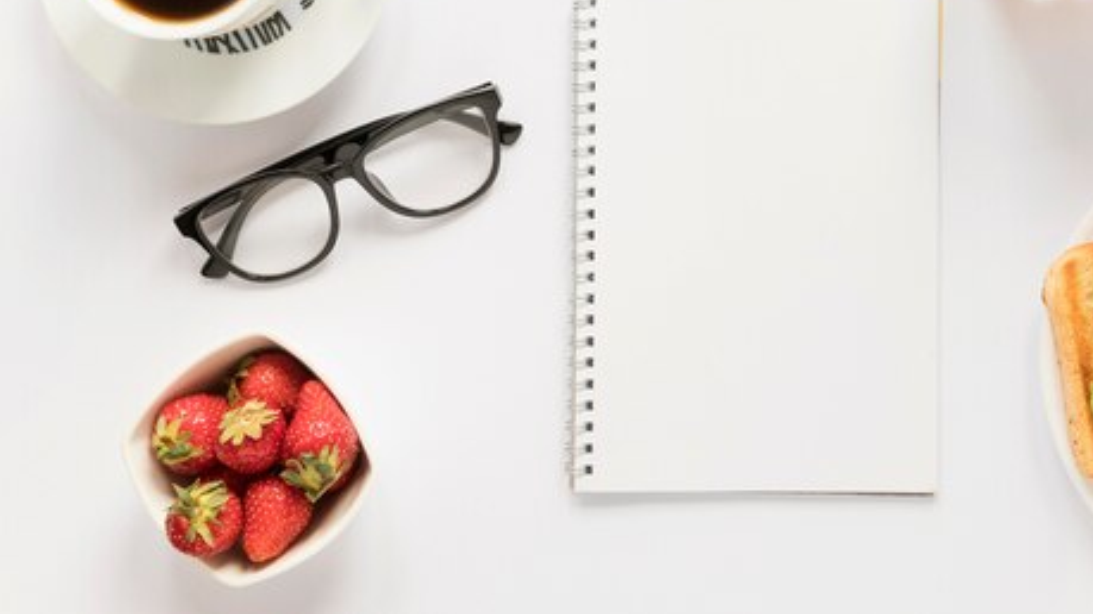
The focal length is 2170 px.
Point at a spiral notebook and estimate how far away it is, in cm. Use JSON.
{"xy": [753, 236], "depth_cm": 89.5}
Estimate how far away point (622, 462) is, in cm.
88.9
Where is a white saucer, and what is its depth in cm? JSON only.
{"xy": [303, 13], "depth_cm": 86.0}
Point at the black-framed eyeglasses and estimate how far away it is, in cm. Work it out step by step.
Pixel: (367, 155)
Edges: (198, 243), (520, 124)
Apparent span = √((520 − 198)² + (243 − 124)²) = 343 px
Physical span ≈ 14.1 cm
Depth = focal length × physical span ÷ apparent span = 2170 × 14.1 ÷ 343 = 89.2 cm
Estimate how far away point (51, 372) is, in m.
0.889
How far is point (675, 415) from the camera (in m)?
0.893
